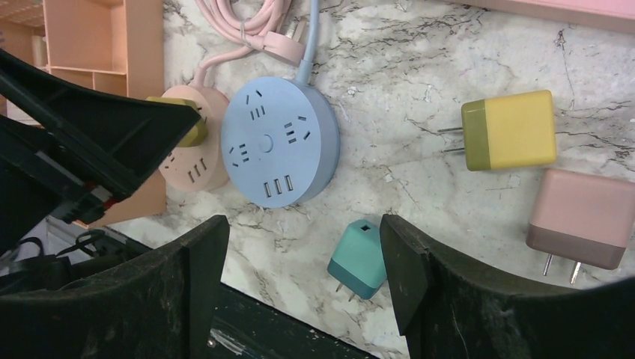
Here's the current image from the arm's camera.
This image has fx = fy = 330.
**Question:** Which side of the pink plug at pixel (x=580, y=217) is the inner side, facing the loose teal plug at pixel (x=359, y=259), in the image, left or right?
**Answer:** left

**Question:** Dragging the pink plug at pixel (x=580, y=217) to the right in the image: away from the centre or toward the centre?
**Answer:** away from the centre

